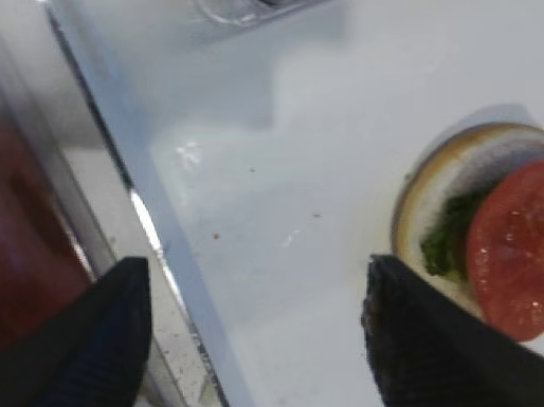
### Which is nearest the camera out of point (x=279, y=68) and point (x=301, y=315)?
Point (x=279, y=68).

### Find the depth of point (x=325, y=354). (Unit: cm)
23.8 cm.

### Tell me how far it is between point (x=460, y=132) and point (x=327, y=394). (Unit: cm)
13.2 cm.

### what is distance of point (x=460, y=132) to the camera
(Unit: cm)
21.7 cm.

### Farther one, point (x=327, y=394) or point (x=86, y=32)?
Point (x=327, y=394).

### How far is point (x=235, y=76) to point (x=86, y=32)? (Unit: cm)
5.2 cm.

